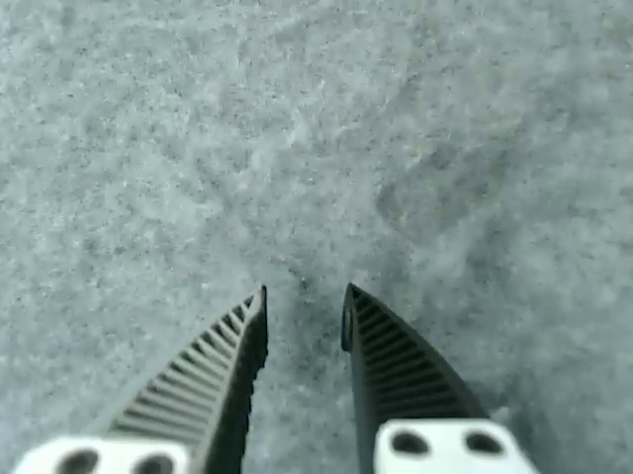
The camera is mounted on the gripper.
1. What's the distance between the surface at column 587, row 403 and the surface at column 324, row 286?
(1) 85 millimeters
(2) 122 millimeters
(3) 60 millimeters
(1) 85 millimeters
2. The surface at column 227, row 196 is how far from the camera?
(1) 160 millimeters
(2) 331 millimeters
(1) 160 millimeters
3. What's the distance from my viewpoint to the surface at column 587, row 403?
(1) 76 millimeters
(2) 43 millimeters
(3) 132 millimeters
(3) 132 millimeters
